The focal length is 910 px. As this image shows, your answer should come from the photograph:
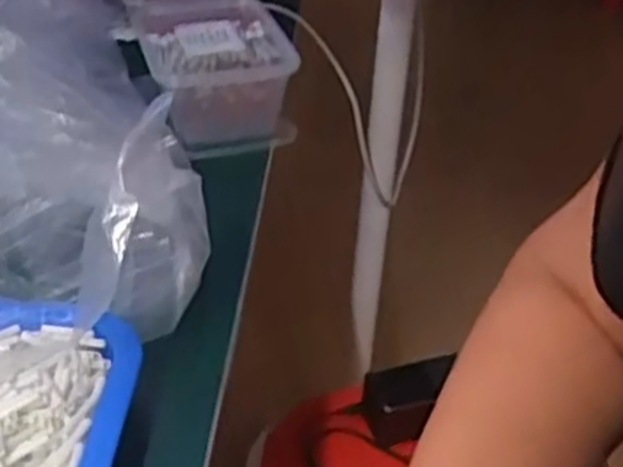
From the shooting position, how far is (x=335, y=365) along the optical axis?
63.94 inches

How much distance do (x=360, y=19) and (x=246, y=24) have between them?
2.214ft

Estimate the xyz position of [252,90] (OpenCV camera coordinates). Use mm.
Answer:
(-47, -113, 714)

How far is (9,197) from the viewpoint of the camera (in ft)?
1.682

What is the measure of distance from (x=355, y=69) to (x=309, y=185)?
7.91 inches

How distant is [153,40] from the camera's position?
735mm

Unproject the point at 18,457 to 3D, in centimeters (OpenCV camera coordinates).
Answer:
(-13.9, 10.7, 42.3)

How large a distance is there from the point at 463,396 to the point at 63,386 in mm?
202

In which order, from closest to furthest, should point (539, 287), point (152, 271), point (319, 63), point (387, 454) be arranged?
point (539, 287) < point (152, 271) < point (387, 454) < point (319, 63)

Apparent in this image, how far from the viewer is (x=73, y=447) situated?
42.5 centimetres

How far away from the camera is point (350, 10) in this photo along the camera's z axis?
139.3 cm

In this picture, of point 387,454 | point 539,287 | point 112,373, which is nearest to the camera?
point 539,287

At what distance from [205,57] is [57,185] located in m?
0.238

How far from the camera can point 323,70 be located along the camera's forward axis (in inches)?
54.24

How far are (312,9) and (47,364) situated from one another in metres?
0.929

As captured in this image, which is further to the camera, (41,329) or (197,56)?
(197,56)

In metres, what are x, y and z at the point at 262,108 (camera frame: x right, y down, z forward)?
(-0.039, -0.100, 0.723)

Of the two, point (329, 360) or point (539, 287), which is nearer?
point (539, 287)

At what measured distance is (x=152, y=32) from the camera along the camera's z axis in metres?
0.741

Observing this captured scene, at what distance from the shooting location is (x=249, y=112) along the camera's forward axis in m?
0.721

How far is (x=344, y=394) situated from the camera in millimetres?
849

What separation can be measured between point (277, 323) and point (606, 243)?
1.171 metres

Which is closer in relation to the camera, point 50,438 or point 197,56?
point 50,438
